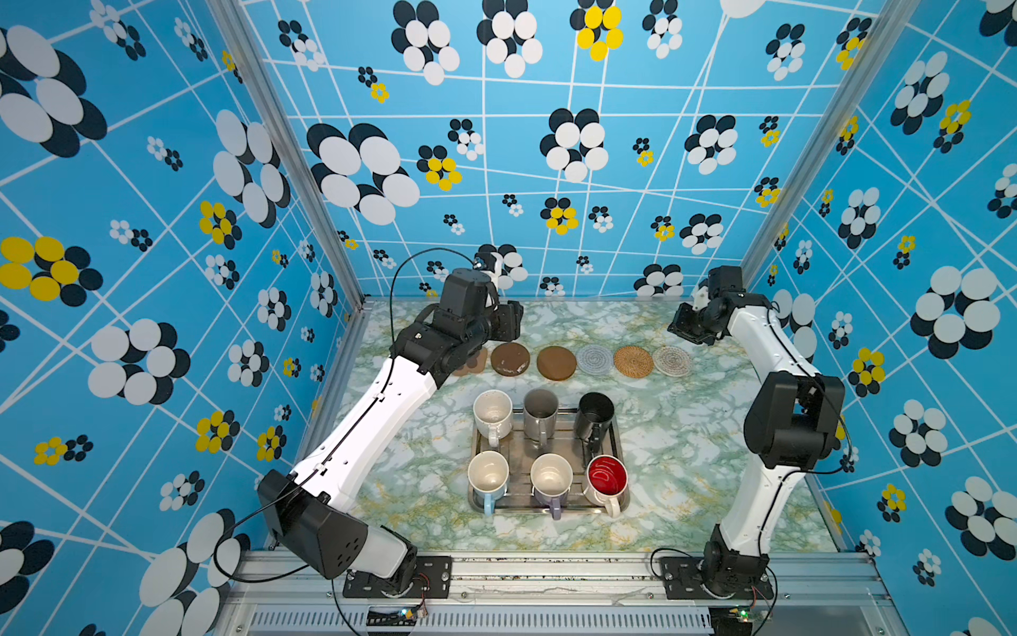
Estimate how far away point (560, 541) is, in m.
0.801
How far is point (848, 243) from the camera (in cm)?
82.8
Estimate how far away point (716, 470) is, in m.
0.888
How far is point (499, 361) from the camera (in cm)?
107.1
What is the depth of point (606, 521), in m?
0.820
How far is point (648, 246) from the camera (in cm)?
113.1
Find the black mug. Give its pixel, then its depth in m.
(595, 412), 0.937 m
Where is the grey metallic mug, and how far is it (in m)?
(541, 405), 0.892 m
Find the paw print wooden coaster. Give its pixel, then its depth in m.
(475, 361), 1.071 m
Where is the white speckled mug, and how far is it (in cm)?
(492, 409), 96.0 cm
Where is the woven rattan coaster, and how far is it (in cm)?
(633, 362), 107.1 cm
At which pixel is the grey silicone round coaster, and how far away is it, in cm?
(595, 359), 107.9 cm
